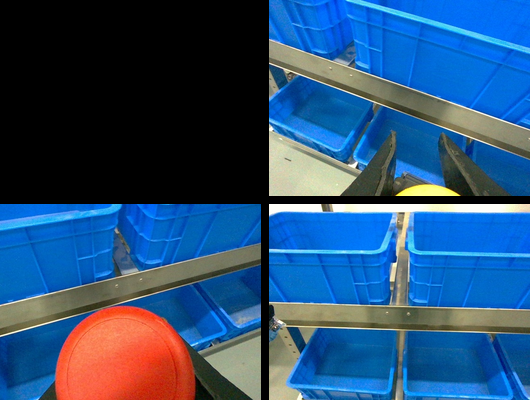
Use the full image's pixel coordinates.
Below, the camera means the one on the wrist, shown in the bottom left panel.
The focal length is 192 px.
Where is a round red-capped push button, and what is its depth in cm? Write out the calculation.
Pixel: (124, 356)
Opposite edges: (60, 352), (188, 352)
Span in pixels = 188 - 60 = 128 px
True span: about 4.4 cm
Distance from the camera = focal length * true span / span in pixels = 192 * 4.4 / 128 = 6.6 cm
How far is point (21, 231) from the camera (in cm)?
25.2
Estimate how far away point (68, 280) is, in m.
0.354
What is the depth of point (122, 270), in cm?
39.9
